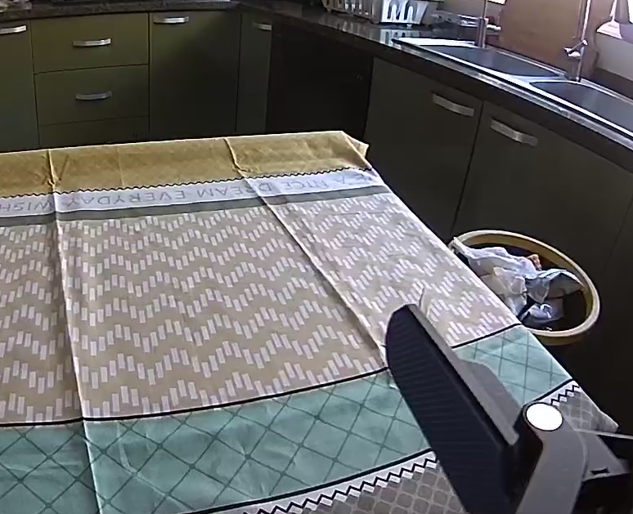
| 3D distance between the point at (521,274) and the point at (608,149) (cm) | 37.6 |
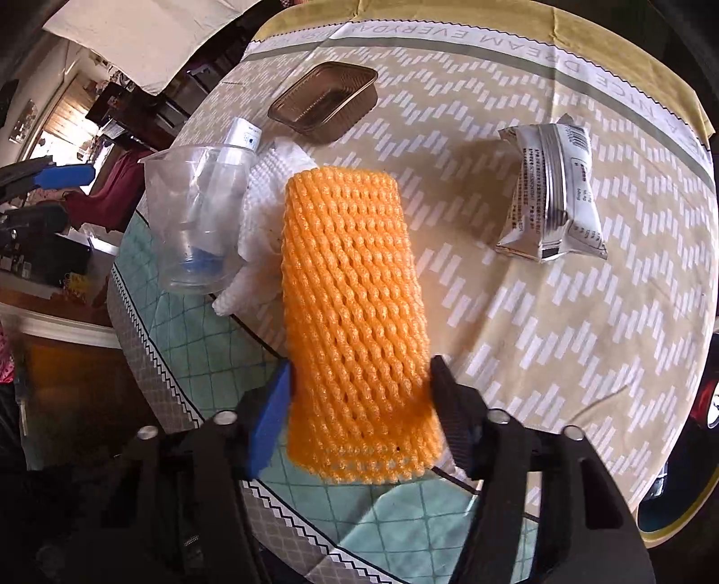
| 3D distance between the point at (307,160) and the point at (402,235) (cm) | 9.0 |
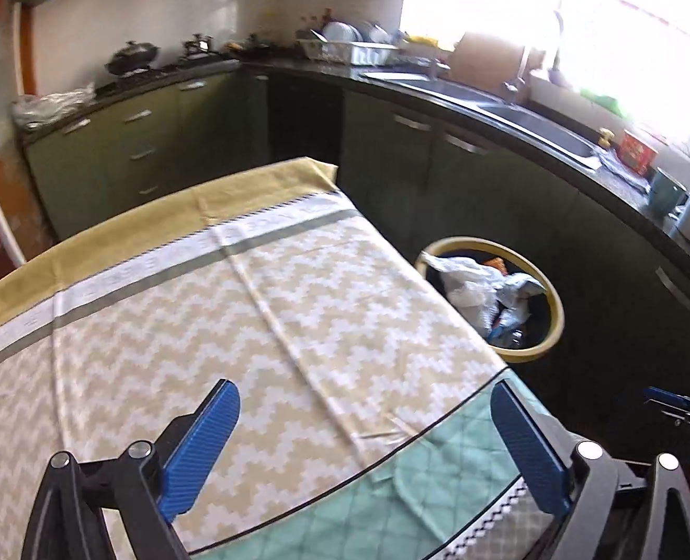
| 3D distance between the point at (347,50) and the point at (202,113) (cm) | 84.9 |
